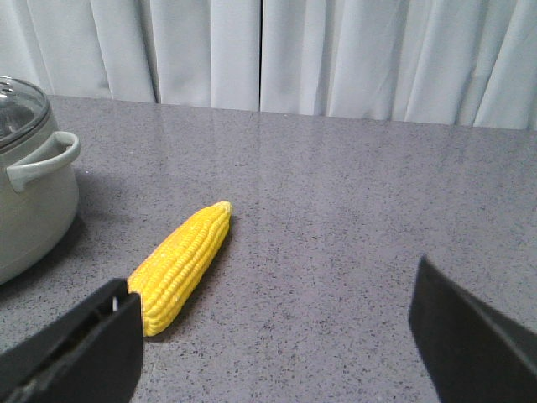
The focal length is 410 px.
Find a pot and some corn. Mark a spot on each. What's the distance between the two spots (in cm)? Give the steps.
Pot: at (38, 182), depth ~ 37.1 cm
Corn: at (164, 280), depth ~ 34.6 cm
Offset in the image plane ~ 14.4 cm
Depth offset = 37.1 - 34.6 = 2.5 cm
Distance = sqrt(offset in the image plane**2 + depth offset**2) = sqrt(14.4**2 + 2.5**2) = 14.6 cm
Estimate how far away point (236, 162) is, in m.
0.611
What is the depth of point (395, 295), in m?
0.400
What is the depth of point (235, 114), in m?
0.762
